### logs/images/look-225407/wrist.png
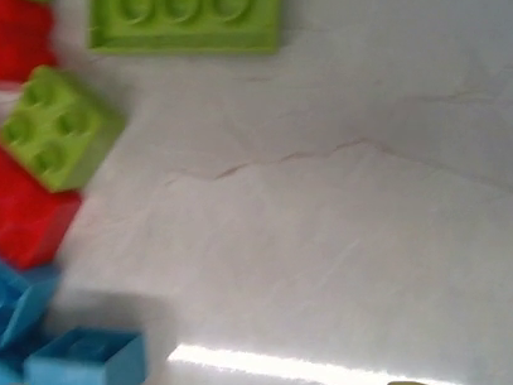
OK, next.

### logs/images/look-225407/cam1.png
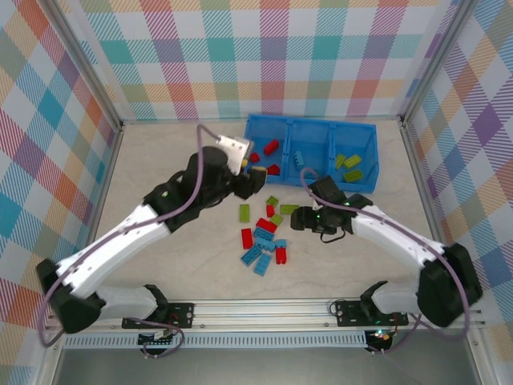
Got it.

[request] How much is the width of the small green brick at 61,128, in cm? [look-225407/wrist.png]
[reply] 3.6 centimetres
